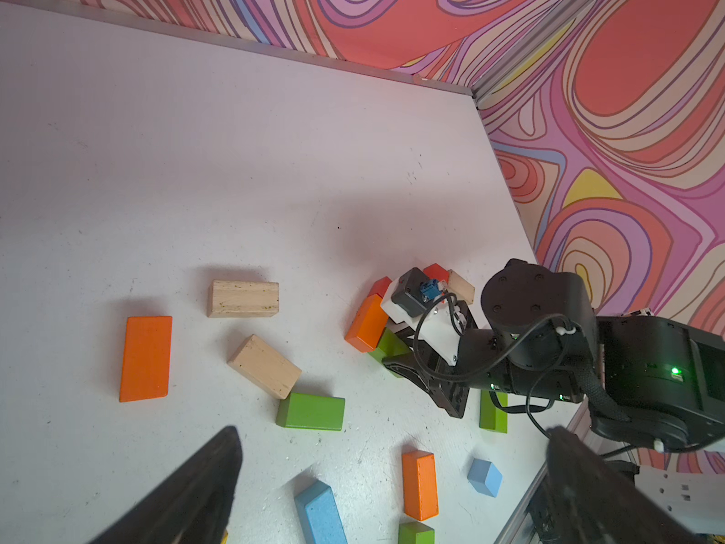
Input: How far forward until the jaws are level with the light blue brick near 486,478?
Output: 18 cm
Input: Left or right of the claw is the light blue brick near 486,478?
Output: right
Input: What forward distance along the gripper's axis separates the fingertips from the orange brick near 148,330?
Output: 13 cm
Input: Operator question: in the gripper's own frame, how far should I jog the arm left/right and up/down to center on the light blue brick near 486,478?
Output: right by 13 cm; down by 33 cm
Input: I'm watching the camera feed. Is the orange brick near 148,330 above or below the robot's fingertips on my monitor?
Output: above
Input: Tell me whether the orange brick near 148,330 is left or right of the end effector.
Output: left
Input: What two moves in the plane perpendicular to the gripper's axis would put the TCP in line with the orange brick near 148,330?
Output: left by 19 cm; down by 6 cm
